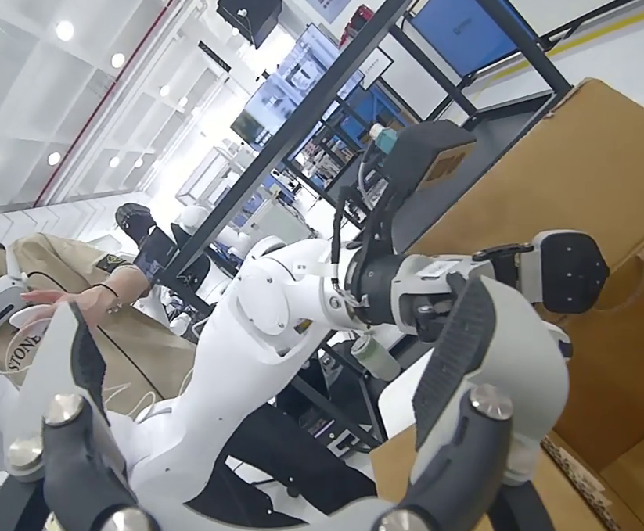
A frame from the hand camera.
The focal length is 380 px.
Kindly provide the distance between the point at 440,259 and the point at 301,285. I need it in inches.

5

What's the depth to the point at 501,461 in inches?

3

Range to the point at 613,3 in inches?

96

Tell me which of the point at 301,285 and the point at 231,482 is more distant from the lens.

point at 231,482

